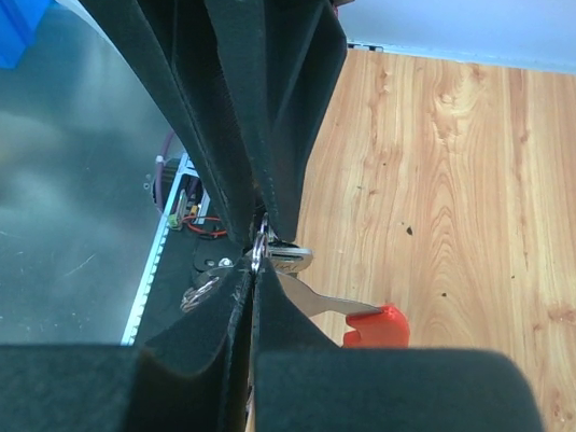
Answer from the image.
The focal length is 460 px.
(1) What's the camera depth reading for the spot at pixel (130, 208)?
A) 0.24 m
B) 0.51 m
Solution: B
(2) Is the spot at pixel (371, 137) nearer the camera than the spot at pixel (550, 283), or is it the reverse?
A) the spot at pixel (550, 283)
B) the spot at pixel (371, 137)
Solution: A
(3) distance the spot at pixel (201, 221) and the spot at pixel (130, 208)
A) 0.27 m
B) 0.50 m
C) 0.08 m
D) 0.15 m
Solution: C
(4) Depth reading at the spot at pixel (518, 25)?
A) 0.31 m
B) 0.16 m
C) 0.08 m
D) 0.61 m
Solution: D
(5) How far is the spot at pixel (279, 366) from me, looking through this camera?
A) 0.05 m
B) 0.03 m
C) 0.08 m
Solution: B
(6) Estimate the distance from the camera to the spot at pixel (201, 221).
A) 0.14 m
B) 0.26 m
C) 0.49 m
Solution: C
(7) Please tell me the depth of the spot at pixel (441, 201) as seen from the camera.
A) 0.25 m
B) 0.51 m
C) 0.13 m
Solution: B
